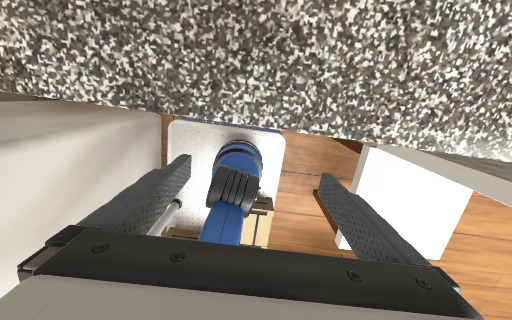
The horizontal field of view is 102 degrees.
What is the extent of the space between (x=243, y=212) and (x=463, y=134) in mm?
491

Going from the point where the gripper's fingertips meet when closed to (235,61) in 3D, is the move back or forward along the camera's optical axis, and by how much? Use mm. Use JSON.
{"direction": "forward", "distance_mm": 35}

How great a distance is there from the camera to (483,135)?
0.269 m

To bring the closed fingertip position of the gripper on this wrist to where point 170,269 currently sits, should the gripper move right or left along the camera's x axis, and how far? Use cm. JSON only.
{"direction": "left", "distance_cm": 2.6}

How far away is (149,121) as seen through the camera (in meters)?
1.026

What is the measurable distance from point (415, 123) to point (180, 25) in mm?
308

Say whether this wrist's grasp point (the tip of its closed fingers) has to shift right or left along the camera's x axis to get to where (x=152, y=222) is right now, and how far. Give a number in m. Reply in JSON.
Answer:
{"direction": "left", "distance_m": 0.064}

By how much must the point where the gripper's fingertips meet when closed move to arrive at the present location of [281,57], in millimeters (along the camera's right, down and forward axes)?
(29, -134, 34)

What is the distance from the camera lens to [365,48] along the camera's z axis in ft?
0.784

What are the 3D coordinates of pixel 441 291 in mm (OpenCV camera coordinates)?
(61, 43, 68)

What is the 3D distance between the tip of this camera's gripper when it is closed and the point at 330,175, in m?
0.072

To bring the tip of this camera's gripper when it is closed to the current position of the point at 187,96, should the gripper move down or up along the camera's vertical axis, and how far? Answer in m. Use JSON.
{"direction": "up", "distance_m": 0.093}

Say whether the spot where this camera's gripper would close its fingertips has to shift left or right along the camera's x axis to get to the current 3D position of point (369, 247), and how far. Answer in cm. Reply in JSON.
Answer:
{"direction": "right", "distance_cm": 6.4}

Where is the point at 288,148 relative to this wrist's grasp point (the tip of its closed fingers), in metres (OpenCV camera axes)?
(0.193, -0.083, 1.024)

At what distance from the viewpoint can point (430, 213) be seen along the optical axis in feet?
2.680

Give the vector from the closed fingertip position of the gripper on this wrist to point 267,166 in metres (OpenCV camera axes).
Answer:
(0.054, 0.016, 0.773)

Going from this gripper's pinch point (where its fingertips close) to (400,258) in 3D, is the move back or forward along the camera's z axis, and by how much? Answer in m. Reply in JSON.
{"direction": "back", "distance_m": 0.110}

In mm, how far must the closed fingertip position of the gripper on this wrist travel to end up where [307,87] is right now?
128

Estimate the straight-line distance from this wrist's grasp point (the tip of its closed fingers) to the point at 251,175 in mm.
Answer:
436

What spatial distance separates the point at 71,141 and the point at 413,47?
2.604ft
